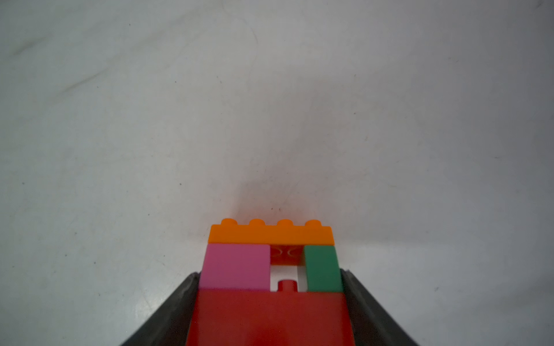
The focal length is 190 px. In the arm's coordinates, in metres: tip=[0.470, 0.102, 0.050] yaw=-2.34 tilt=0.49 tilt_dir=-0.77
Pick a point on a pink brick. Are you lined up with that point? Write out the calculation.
Pink brick: pixel (235, 267)
Where the gripper would land: (271, 283)
Gap right in the image ≈ -0.015 m
Gap up in the image ≈ 0.012 m
Image right, in the arm's axes = (cos(yaw), sin(yaw)) = (cos(-2.34), sin(-2.34)) = (-0.696, -0.718)
Image up, in the arm's axes = (-sin(yaw), cos(yaw)) = (0.718, -0.696)
Move = gap right × image right + gap up × image up = -0.015 × (-0.696, -0.718) + 0.012 × (0.718, -0.696) = (0.019, 0.002) m
New position = tip + move = (0.470, 0.102) + (0.019, 0.002) = (0.489, 0.104) m
Length of the move = √(0.019² + 0.002²) = 0.019 m
Lined up (within 0.02 m)? 0.019 < 0.02, so yes
